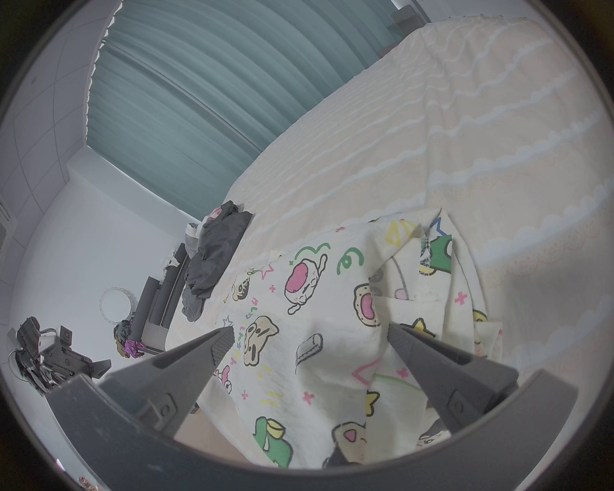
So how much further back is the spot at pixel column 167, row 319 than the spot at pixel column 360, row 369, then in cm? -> 153.8
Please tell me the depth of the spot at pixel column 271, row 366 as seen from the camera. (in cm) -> 10.8
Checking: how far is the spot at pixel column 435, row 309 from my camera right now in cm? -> 7.2
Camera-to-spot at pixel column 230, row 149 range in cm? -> 144.5
